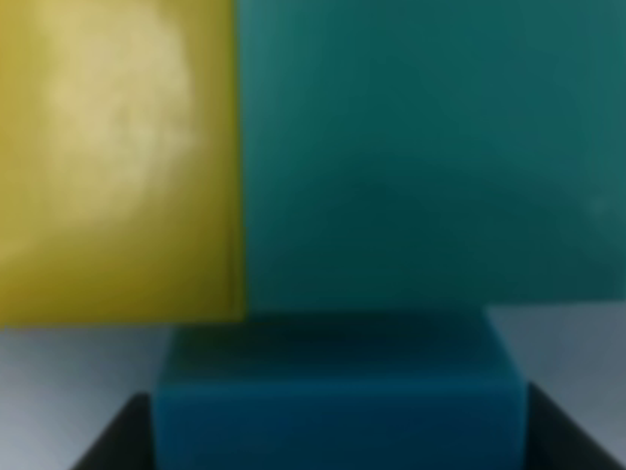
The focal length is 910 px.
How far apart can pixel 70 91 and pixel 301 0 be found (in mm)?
27

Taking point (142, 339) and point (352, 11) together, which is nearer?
point (352, 11)

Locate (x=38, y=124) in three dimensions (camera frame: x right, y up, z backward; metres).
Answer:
(-0.030, 0.012, -0.098)

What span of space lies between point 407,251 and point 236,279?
2.0cm

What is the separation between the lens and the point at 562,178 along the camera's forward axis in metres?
0.101

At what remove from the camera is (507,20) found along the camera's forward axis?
95 mm

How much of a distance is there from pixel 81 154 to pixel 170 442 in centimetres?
3.6

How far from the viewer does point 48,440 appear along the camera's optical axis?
136 millimetres

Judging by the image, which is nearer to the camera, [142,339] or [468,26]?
[468,26]

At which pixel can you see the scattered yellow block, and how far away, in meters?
[39, 114], 0.098 meters

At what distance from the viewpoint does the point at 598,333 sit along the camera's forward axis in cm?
13.4

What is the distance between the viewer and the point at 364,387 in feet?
0.359

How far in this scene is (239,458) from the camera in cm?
11.1

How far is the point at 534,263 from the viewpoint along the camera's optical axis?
0.339ft

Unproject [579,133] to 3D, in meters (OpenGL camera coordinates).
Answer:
(0.029, 0.011, -0.100)

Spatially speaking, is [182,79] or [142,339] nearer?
[182,79]

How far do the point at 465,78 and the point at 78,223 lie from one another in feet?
0.150

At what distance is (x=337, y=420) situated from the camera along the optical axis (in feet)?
0.361
